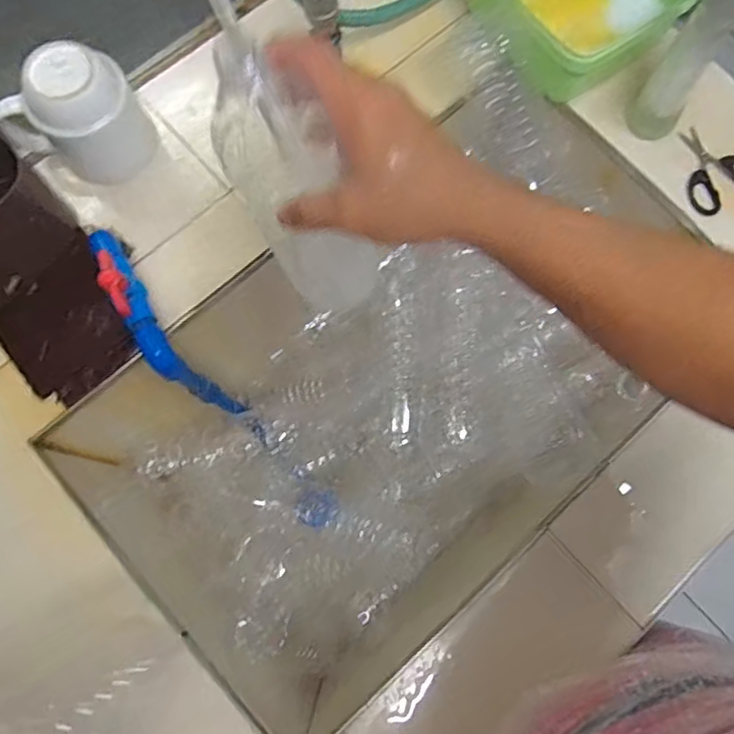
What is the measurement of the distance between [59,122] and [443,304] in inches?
16.54

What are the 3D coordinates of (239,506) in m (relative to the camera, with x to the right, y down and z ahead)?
(-0.157, 0.175, 0.760)

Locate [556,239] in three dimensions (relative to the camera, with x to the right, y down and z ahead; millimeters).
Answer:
(107, -71, 335)

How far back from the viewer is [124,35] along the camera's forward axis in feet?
2.193

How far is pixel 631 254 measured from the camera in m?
0.326

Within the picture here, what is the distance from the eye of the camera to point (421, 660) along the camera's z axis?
1.764ft

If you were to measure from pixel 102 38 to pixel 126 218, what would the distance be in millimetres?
179

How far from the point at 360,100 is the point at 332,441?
0.539 m

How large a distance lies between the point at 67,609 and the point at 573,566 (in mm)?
492

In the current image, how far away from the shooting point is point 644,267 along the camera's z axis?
0.324 metres

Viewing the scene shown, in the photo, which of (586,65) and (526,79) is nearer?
(586,65)

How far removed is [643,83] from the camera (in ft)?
2.153

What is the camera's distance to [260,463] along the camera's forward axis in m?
0.794

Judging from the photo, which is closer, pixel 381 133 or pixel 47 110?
pixel 381 133

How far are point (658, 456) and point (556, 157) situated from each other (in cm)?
37.9

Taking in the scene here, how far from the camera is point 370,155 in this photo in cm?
34.1

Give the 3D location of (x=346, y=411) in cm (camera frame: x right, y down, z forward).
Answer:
(-2.5, 6.1, 81.0)

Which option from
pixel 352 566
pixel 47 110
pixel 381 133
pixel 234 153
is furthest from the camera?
pixel 352 566

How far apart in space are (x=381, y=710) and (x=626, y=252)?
1.436 ft

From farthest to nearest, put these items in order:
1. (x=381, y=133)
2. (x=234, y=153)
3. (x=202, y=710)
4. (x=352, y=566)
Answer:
(x=352, y=566) → (x=202, y=710) → (x=234, y=153) → (x=381, y=133)

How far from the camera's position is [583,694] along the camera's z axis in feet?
1.259

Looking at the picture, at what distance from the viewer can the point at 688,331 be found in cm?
32.2

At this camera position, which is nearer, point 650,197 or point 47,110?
point 47,110
